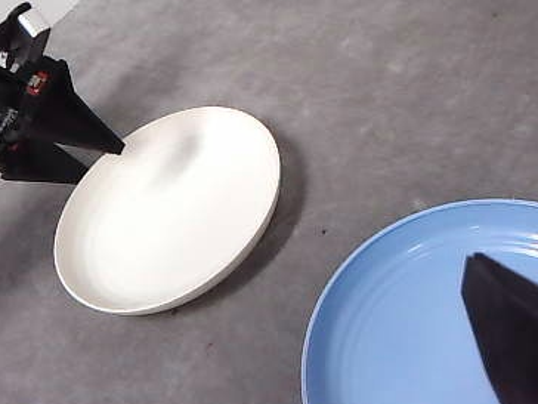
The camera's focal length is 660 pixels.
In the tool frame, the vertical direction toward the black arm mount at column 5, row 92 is down.
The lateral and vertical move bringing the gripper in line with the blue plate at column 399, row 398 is 10 centimeters to the right and 20 centimeters down.
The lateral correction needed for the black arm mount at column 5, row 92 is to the left.
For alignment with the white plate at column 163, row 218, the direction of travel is left.
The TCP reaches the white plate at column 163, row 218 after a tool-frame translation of 5 centimeters to the left, 20 centimeters down and 38 centimeters forward.
